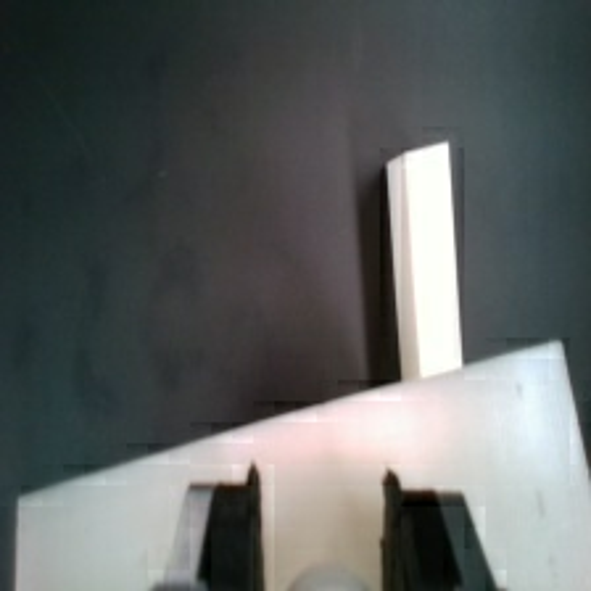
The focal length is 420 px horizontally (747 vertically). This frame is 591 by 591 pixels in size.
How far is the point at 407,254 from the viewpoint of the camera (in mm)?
202

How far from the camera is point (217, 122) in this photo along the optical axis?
21.4 cm

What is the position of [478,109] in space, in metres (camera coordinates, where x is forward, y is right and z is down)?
(0.224, 0.096, -0.055)

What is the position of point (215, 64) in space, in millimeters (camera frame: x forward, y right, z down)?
(213, -43, -65)

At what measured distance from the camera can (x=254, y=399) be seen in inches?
8.74

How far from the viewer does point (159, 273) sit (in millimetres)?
215

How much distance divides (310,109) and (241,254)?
56mm

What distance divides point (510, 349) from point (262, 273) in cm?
13.9

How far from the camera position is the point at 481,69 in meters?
0.22

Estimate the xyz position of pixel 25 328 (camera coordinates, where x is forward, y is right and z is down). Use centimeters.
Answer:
(21.1, -13.9, 1.1)

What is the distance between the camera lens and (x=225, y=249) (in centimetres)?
21.7

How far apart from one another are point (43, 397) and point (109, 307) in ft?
0.14

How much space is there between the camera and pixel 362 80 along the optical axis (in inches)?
8.62

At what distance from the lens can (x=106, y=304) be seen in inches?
8.43

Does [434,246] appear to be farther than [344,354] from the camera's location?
No

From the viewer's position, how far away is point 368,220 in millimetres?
222

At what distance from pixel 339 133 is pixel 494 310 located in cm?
10.2

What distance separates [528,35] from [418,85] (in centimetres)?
6.3
